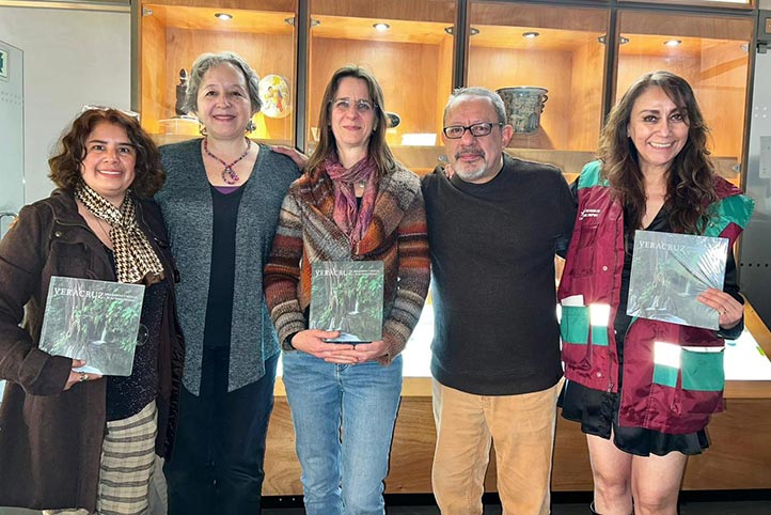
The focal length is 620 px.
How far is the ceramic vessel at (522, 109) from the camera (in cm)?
283.4
